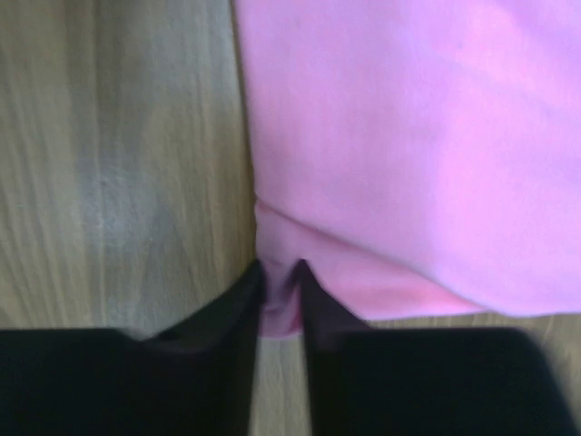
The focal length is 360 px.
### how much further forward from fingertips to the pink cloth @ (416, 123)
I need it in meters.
0.039 m

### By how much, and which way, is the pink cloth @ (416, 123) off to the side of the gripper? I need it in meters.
right: 0.054 m

